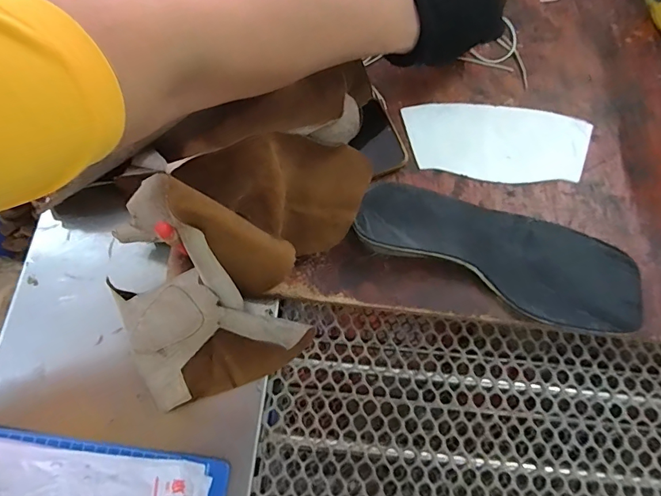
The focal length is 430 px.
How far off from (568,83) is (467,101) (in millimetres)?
107

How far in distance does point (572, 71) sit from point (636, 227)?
0.17 meters

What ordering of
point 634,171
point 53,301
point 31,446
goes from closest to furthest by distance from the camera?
1. point 31,446
2. point 53,301
3. point 634,171

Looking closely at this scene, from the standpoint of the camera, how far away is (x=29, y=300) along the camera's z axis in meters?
0.37

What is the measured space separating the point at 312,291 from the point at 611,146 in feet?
1.04

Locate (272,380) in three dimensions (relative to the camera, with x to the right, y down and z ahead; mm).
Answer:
(-51, 115, 374)

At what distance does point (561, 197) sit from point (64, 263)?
1.509ft

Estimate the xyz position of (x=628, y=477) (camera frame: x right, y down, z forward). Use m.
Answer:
(0.253, 0.195, 0.383)

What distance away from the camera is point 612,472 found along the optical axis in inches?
15.08

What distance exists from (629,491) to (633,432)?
4.8 cm

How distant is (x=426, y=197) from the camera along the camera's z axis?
349 millimetres

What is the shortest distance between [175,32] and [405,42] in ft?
0.68

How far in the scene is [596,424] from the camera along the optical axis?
390 millimetres

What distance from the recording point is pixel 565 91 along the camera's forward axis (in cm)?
43.5

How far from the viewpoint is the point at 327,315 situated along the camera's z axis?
0.40 meters

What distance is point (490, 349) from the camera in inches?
15.72

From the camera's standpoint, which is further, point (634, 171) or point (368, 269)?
point (634, 171)

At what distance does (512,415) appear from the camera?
0.39 m

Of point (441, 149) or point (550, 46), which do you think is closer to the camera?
point (441, 149)

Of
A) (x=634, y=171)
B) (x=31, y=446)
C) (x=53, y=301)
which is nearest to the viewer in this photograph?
(x=31, y=446)

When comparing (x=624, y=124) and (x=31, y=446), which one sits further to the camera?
(x=624, y=124)

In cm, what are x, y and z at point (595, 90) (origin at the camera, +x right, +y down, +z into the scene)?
(26.5, -15.8, 43.6)

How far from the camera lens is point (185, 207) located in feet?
0.87
